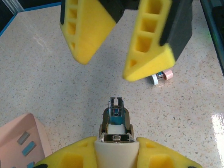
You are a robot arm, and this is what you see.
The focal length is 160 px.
whats closer to the camera the stapler at 114,124 or pixel 189,150
[A] pixel 189,150 [B] the stapler at 114,124

[B]

Answer this for the image: pixel 220,104 closer to the camera than pixel 83,6?
[A] Yes [B] No

[B]

Where along the depth axis is pixel 99,84, counting from the camera?
[A] 370 mm [B] 240 mm

[A]

Which one is deeper in the image, pixel 95,130 or pixel 121,59?
[A] pixel 121,59 [B] pixel 95,130

[A]

how far is pixel 83,6 from the stapler at 114,124 in real life
[A] 99 mm [B] 160 mm [C] 61 mm [D] 38 mm

[A]

